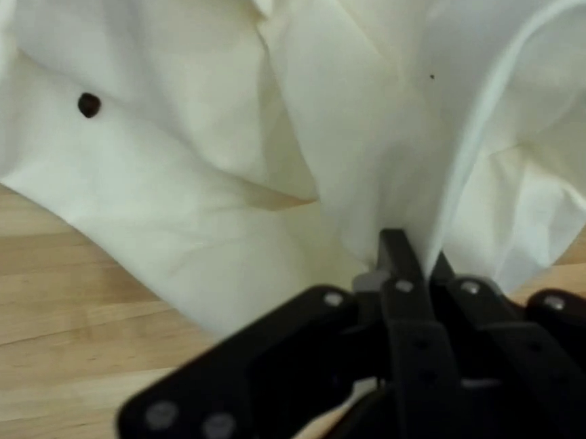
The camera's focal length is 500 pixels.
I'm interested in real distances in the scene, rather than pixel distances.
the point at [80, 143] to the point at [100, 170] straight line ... 0.7 inches
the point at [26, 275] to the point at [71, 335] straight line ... 2.0 inches
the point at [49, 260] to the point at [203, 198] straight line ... 4.3 inches
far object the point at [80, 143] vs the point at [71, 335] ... the point at [71, 335]
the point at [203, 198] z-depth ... 11.9 inches
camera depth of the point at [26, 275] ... 12.8 inches
